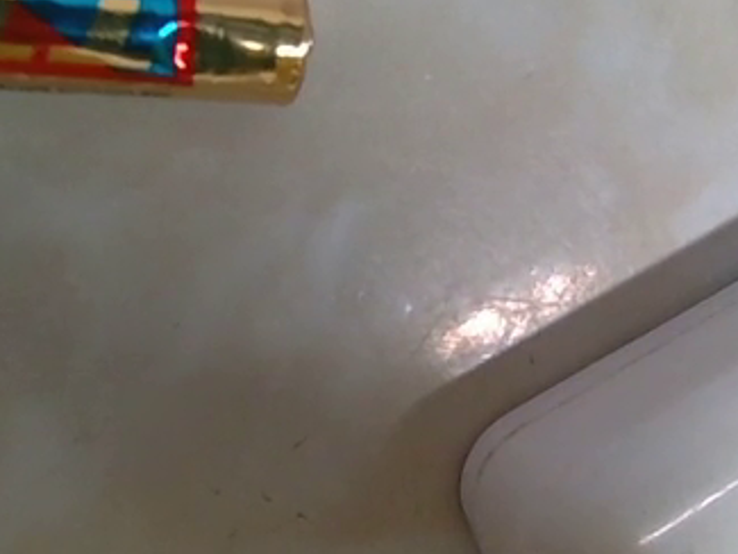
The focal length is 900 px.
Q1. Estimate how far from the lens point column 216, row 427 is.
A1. 8.1 centimetres

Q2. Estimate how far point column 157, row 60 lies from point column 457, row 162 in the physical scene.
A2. 3.0 centimetres

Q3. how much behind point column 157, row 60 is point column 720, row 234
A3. 3.3 centimetres

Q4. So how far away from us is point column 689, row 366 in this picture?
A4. 8.7 centimetres

